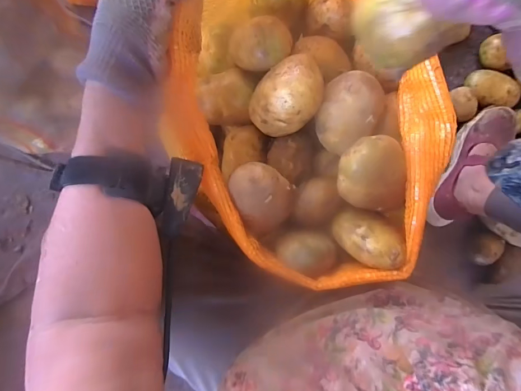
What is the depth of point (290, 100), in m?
0.30
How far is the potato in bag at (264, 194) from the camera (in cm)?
33.4
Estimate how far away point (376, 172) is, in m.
0.28
